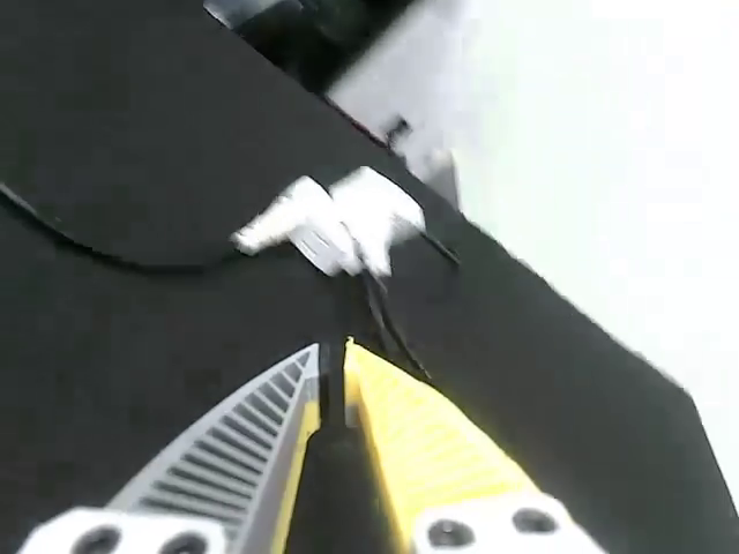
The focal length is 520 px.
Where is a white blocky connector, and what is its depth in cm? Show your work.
Position in the image: (344, 227)
Endpoints: (253, 221), (424, 221)
Span in pixels = 424 - 253 = 171 px
True span ≈ 10.3 cm
Distance from the camera = focal length · true span / span in pixels = 520 · 10.3 / 171 = 31.3 cm
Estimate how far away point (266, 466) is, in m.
0.090
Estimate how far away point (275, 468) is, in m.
0.091
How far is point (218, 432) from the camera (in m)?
0.097
